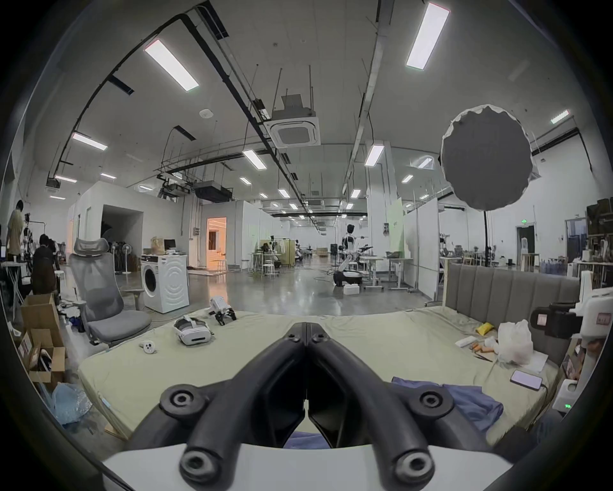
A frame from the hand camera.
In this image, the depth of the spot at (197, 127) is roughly 4.78 m.
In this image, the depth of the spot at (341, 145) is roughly 6.48 m.
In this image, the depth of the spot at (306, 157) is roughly 7.40 m.
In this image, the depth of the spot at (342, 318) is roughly 1.16 m.
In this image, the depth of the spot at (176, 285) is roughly 2.22 m.
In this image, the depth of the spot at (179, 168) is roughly 4.92 m.
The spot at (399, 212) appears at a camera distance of 3.99 m.
